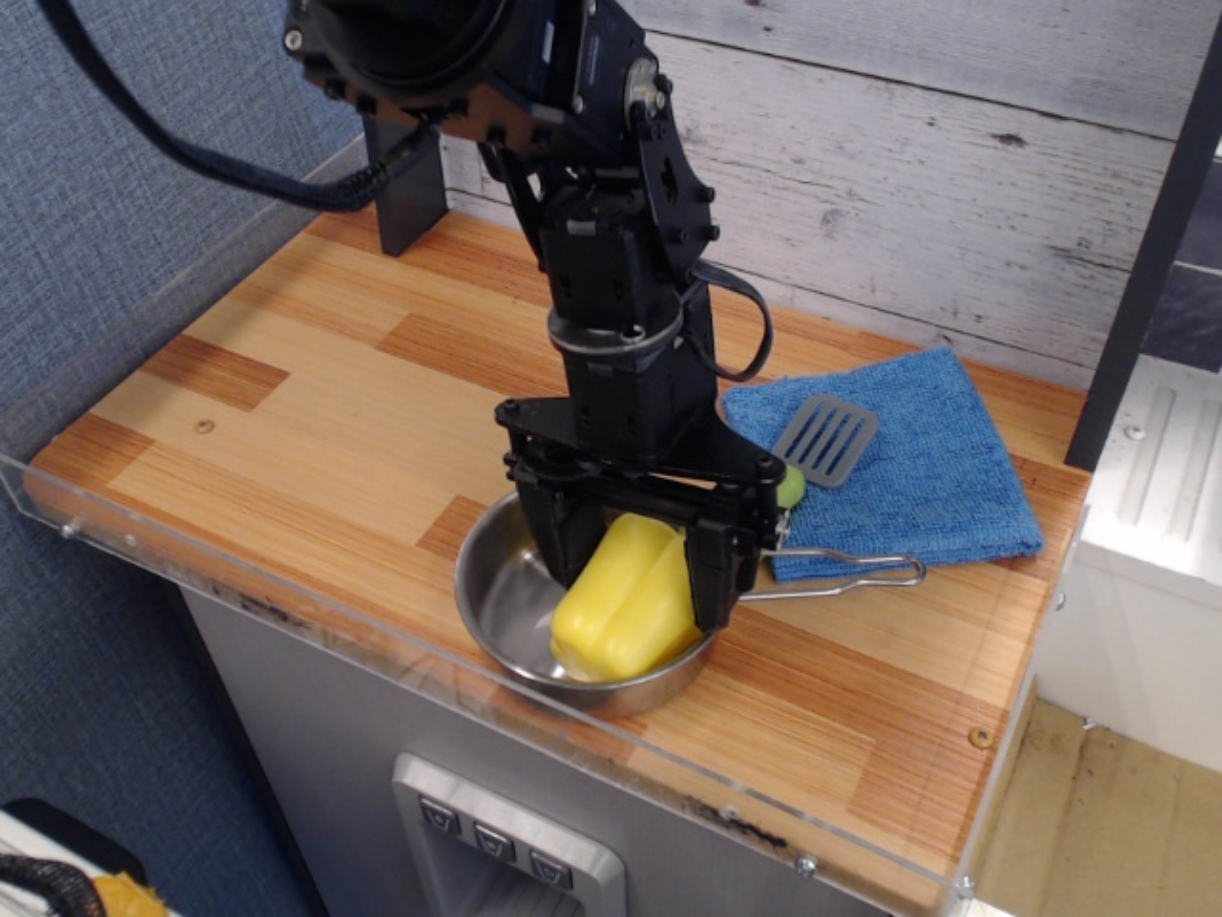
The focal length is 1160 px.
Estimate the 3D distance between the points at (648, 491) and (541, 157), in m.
0.121
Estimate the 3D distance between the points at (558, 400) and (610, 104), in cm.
13.2
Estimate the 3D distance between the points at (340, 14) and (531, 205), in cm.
11.7
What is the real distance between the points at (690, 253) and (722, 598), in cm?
11.0
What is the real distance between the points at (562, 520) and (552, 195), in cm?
11.4
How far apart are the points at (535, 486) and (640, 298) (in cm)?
8.8
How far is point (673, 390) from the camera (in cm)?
35.5
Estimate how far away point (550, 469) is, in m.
0.389
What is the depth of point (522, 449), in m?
0.397
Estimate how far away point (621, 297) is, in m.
0.322
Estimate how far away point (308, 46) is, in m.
0.246
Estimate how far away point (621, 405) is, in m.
0.345
